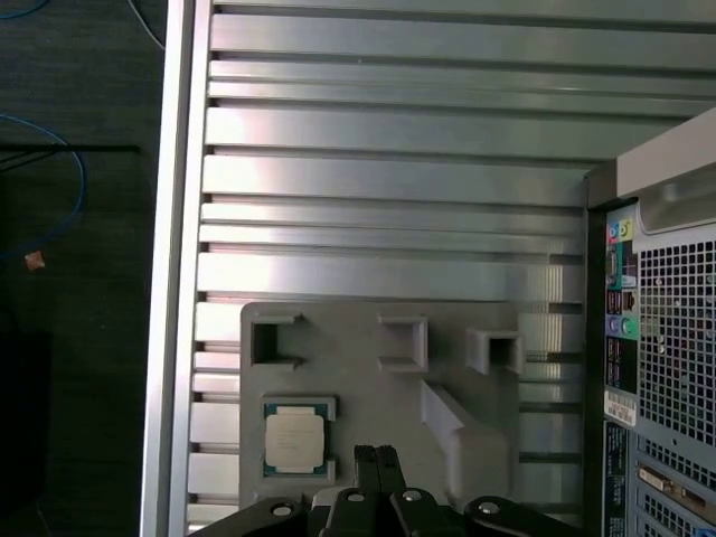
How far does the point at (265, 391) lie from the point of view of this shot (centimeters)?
34.4
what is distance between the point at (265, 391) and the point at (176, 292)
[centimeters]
10.8
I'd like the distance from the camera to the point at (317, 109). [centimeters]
36.1
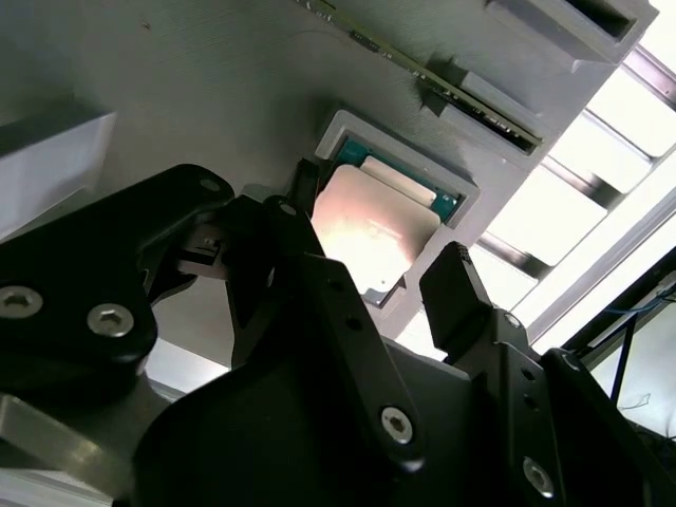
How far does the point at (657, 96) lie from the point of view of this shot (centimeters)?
14.8
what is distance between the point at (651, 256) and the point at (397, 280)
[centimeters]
11.4
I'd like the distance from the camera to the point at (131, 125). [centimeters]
14.8
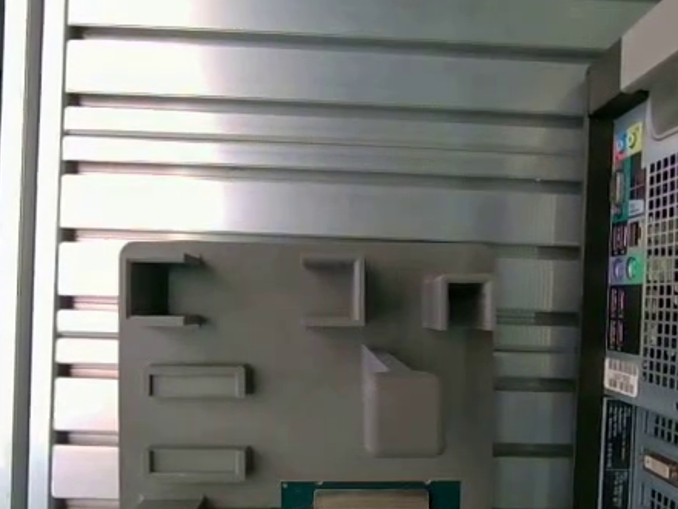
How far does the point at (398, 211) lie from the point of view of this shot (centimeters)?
36.4
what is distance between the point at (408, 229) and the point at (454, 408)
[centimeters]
10.9
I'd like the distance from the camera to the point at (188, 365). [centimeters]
34.2
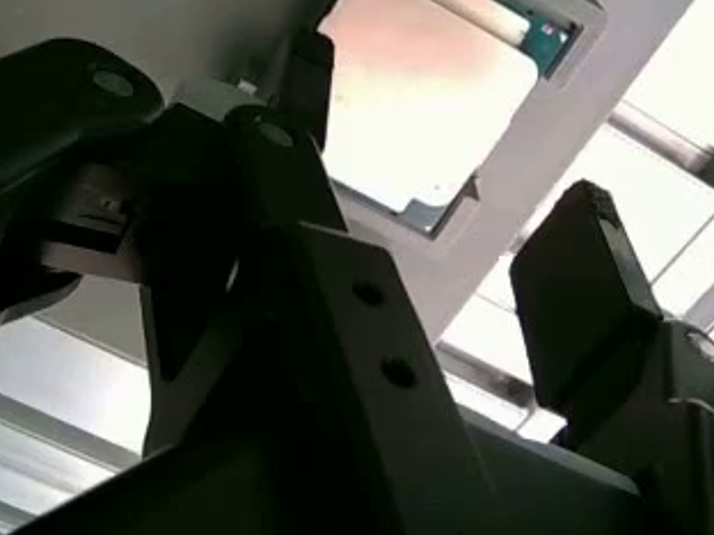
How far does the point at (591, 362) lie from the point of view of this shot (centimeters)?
13.3
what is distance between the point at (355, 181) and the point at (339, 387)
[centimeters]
12.0
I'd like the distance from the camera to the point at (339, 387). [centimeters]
7.7
